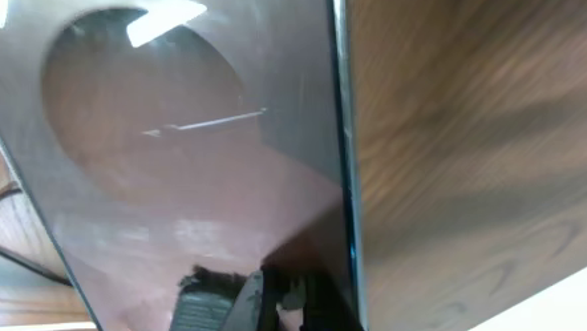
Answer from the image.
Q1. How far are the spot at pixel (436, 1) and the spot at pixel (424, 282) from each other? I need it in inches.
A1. I'd say 16.2in.

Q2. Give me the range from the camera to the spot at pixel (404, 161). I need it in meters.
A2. 0.337m, roughly.

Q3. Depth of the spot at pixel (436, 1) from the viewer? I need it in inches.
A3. It's roughly 8.7in from the lens.

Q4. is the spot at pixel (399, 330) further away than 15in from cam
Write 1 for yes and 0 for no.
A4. 1

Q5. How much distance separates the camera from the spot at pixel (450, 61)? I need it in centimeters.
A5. Close to 25.5cm.

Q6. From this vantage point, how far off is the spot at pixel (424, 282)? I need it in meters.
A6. That's 0.548m.

